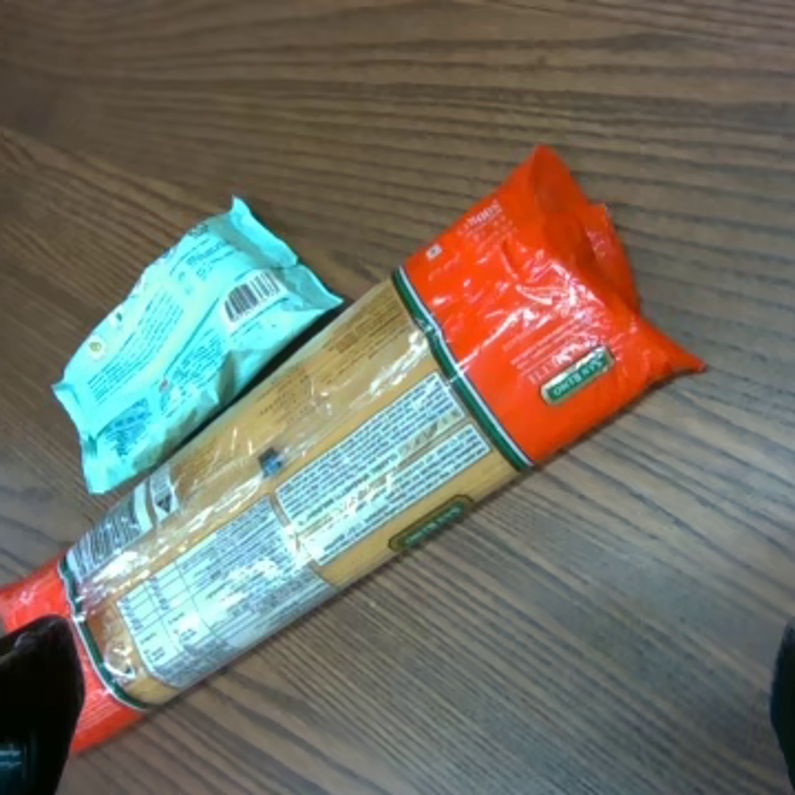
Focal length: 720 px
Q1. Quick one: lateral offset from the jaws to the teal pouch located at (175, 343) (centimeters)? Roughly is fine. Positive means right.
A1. -11

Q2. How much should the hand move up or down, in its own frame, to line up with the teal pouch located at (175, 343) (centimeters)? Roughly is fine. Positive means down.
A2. 4

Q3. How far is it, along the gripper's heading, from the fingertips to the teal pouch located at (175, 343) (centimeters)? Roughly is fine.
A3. 22

